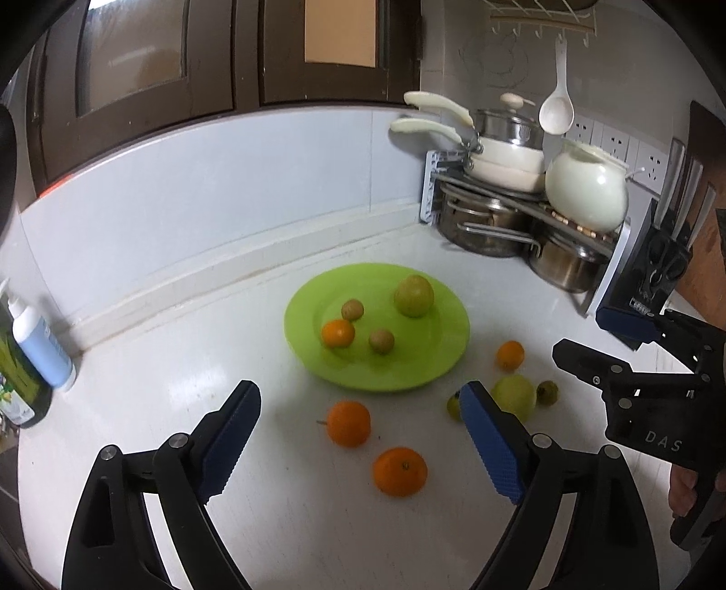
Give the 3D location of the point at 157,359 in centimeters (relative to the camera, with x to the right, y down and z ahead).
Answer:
(-26.5, 6.8, 29.0)

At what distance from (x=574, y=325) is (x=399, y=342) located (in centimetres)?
29.8

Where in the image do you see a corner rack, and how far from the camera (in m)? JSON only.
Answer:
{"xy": [522, 200], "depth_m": 0.399}

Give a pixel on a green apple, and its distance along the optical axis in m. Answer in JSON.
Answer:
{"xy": [414, 296], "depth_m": 0.331}

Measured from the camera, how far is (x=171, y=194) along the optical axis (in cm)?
29.8

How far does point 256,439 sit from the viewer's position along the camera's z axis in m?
0.228

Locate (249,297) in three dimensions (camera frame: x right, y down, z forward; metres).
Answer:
(-0.164, -0.015, 0.393)

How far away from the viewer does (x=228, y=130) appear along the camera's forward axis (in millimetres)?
297

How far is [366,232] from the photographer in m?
0.531

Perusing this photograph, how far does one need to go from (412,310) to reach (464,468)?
193 millimetres

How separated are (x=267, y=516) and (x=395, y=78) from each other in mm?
726

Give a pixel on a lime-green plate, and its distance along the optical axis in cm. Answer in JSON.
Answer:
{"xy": [436, 359], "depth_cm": 28.8}

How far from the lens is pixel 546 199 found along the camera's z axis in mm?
389

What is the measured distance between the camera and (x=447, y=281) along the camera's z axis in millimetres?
428

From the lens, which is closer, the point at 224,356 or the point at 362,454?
the point at 362,454

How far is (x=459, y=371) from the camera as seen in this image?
292 mm

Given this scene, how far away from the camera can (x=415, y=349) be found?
0.311m

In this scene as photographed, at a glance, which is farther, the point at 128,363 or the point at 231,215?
the point at 231,215

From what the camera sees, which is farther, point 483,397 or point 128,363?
point 128,363

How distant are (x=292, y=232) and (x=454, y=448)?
1.305 feet
